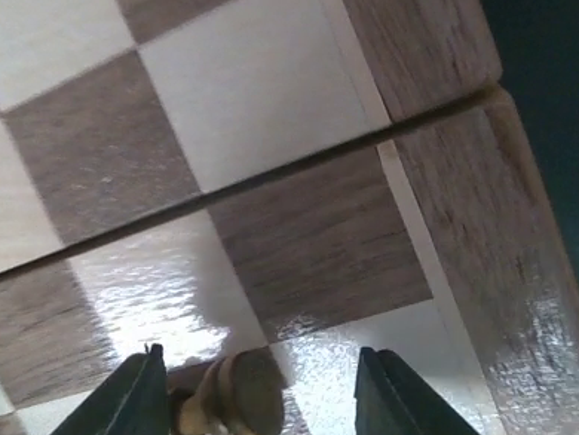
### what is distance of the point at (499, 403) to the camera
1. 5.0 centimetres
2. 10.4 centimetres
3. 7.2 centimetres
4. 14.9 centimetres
2

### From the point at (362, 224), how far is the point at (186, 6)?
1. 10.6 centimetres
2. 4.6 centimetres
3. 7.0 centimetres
2

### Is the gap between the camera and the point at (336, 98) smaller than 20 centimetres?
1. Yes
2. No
1

